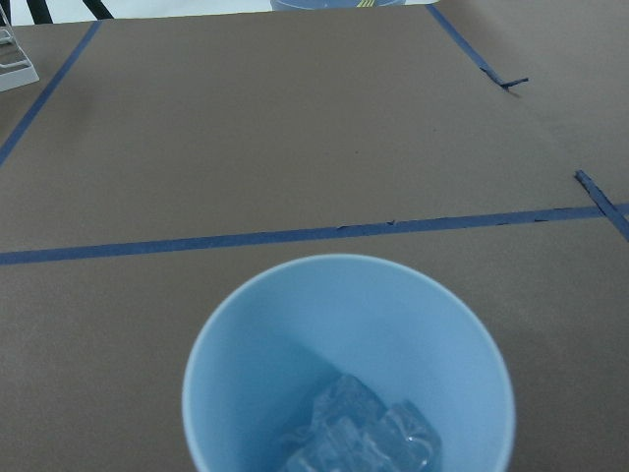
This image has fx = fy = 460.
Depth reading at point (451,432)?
about 134mm
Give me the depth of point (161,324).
about 226mm
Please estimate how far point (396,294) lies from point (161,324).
about 135mm
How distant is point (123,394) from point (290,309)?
about 106mm
